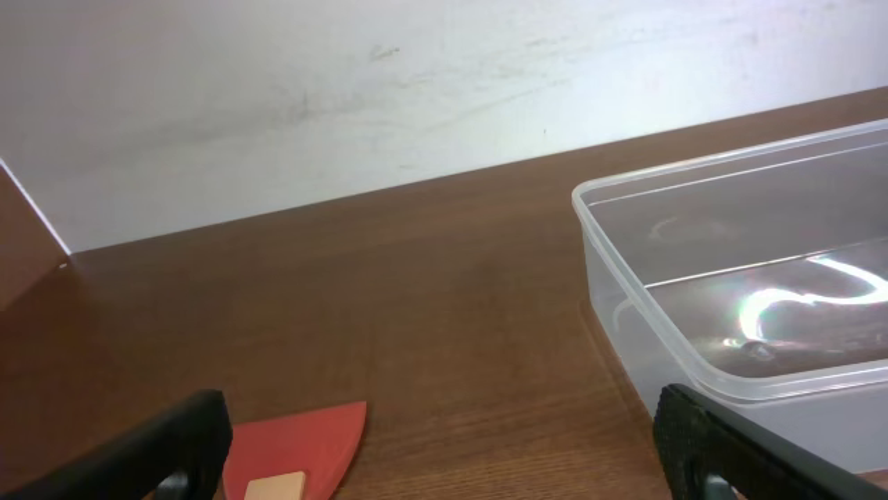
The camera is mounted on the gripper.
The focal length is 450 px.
1. Question for the scene: gripper goes 20 cm ahead in its facing direction — is the orange scraper still beyond it? (yes/no)
No.
2. Where's the container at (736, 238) relative to the claw, left or right?
right
3. What horizontal-and-vertical displacement aligns the gripper with the orange scraper in cm? Leave out the unit. Count right and down as positive.
(-9.6, 16.4)
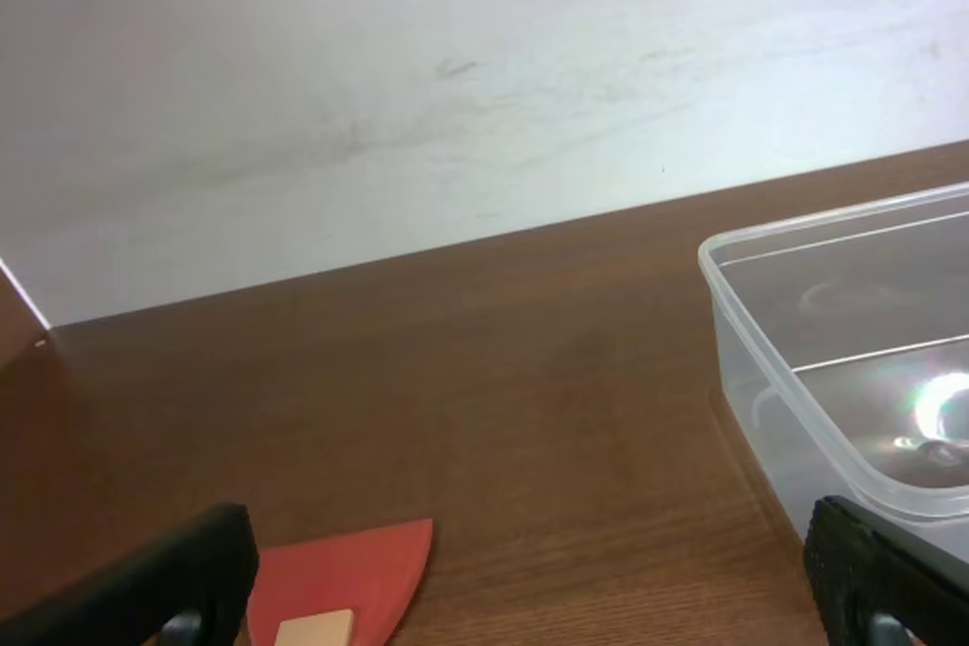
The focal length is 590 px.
4. Question for the scene: gripper goes 6.5 cm ahead in its facing direction — is the orange scraper still beyond it? (yes/no)
Yes.
5. Where's the orange scraper relative to the claw, left or right?
left
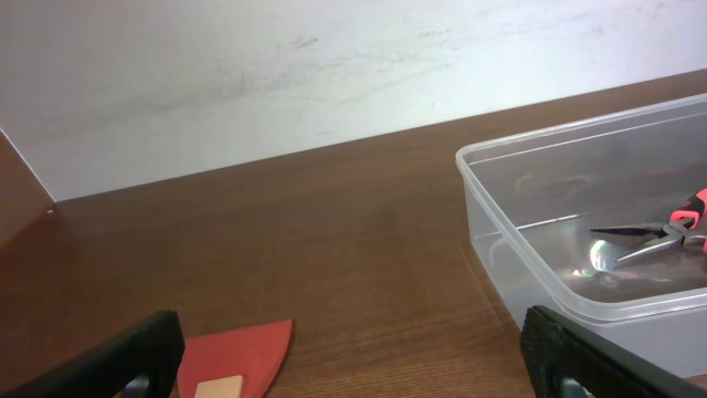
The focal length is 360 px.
6. Question for the scene: gripper goes 30 cm ahead in its facing direction — is the container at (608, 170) still beyond it? (yes/no)
No.
7. Where's the pliers relative to the claw, left or right?
right
